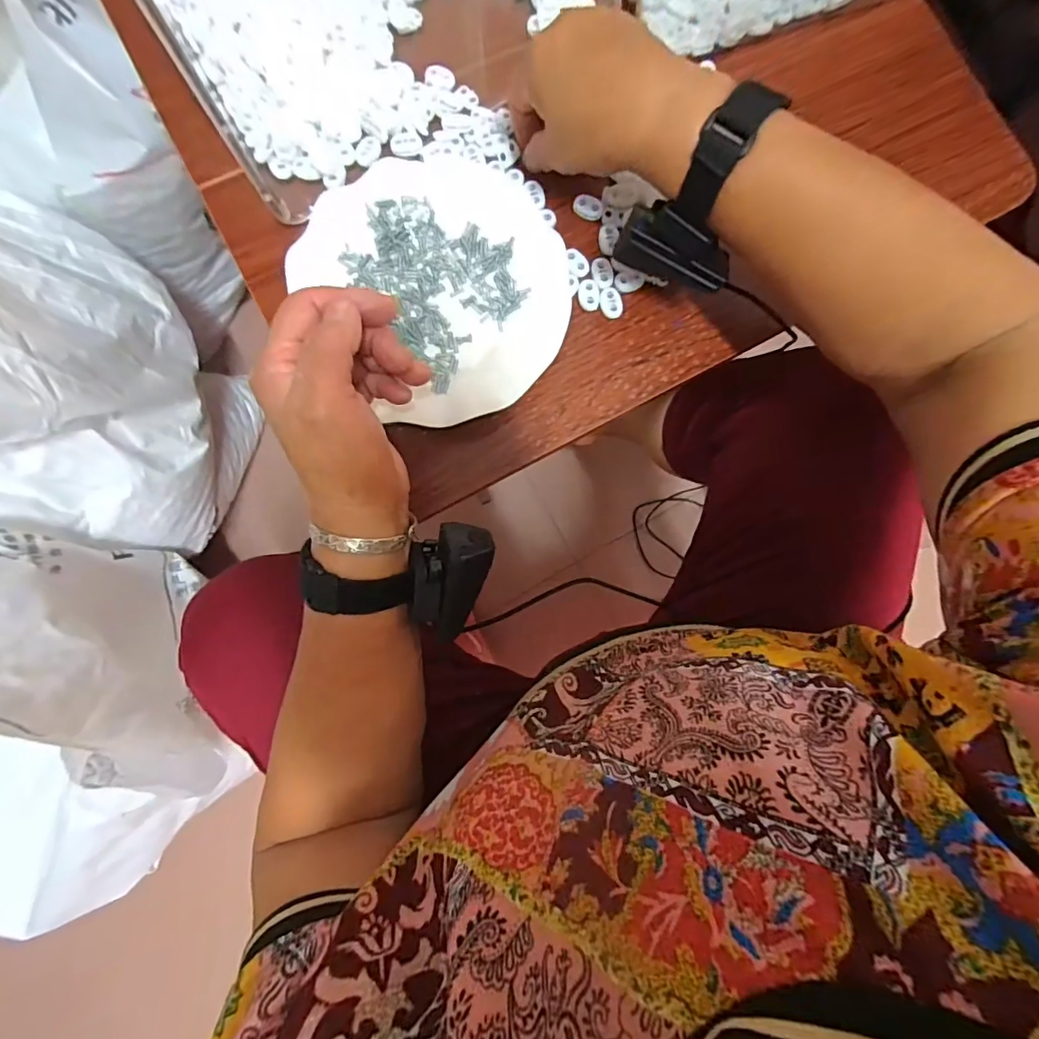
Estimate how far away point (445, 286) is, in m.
0.333
